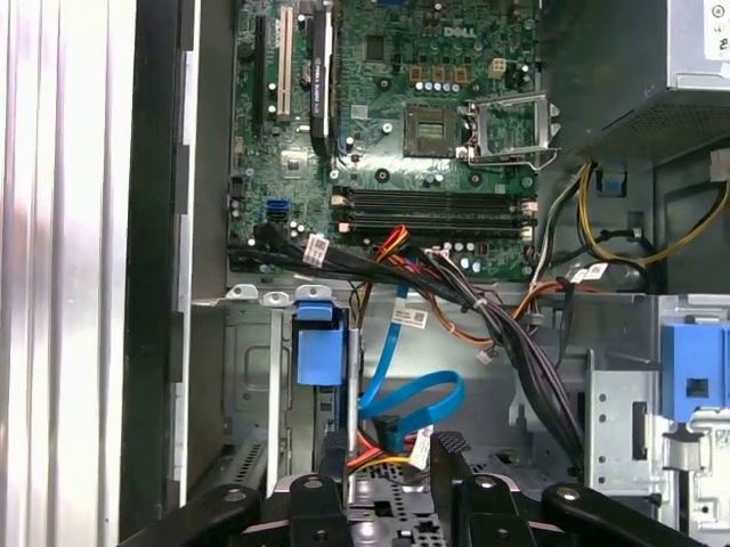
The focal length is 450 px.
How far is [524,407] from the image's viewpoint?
32.0 cm

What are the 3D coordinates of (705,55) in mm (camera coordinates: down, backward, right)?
(-115, -231, 177)

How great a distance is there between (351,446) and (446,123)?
0.26 meters

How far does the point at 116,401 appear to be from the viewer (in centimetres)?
36.9

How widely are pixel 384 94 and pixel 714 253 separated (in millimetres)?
272

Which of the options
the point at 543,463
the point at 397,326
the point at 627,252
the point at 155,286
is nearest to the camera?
the point at 155,286

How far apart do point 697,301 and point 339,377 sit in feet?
0.58

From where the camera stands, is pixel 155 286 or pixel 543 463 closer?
pixel 155 286

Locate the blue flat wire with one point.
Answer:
(413,399)

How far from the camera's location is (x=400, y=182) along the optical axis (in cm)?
36.4

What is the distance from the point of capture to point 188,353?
0.675 feet

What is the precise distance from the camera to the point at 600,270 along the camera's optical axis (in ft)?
0.92

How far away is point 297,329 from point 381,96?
23.1 centimetres

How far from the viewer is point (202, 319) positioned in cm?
30.4

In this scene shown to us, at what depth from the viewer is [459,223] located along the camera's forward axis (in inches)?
13.88

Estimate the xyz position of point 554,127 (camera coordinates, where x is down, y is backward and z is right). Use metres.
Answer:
(-0.115, -0.341, 0.146)

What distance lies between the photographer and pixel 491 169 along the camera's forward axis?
36.7 cm

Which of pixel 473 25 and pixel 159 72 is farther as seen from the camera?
pixel 473 25
